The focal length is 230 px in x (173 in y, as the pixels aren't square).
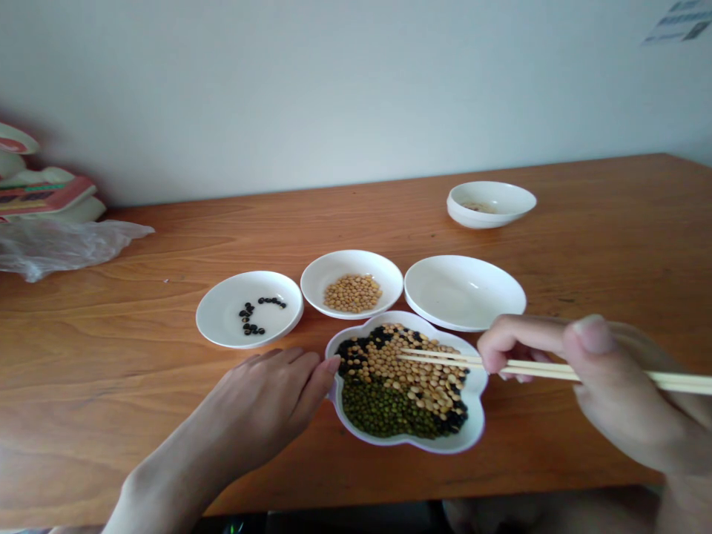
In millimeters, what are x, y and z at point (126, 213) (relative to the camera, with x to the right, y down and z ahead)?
(-522, -163, 463)

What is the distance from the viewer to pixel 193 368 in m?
0.243

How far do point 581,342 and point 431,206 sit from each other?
0.407 metres

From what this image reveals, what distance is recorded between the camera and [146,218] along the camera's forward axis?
1.438 ft

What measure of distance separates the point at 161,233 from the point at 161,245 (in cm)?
4.3

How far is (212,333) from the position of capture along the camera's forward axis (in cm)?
23.5

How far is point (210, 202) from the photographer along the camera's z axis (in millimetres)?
485

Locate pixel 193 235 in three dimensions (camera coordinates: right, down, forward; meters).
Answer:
(-0.307, -0.080, 0.400)

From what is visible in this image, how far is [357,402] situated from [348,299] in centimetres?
14.0

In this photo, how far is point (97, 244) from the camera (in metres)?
0.339

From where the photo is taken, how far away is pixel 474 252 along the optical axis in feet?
1.233

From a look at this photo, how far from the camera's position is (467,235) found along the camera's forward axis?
40.4 cm

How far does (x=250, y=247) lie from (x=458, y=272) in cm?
31.7

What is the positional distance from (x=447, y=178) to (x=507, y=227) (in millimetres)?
241

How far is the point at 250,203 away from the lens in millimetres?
480

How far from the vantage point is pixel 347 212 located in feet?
1.478

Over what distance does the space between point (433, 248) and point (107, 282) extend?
0.526 meters

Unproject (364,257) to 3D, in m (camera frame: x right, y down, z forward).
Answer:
(0.009, -0.016, 0.301)
